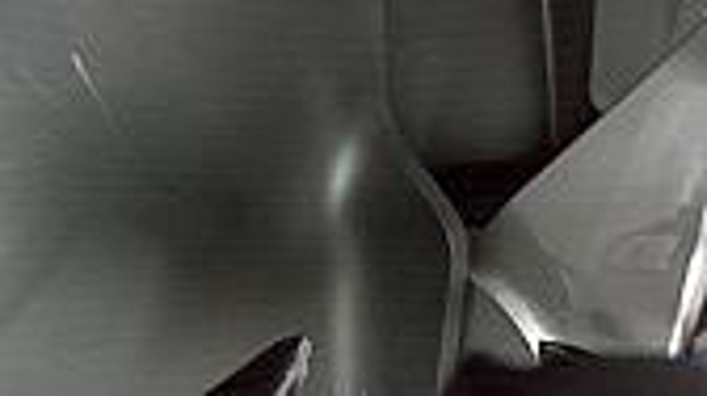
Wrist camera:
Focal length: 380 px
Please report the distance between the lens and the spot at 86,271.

0.121 m.

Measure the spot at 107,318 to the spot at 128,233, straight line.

0.029 m.

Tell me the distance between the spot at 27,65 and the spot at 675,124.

0.199 m.

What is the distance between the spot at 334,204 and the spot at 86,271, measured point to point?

0.095 m.

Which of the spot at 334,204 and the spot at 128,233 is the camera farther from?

The spot at 334,204.

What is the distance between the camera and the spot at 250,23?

0.140 m.

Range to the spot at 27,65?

0.107 m.

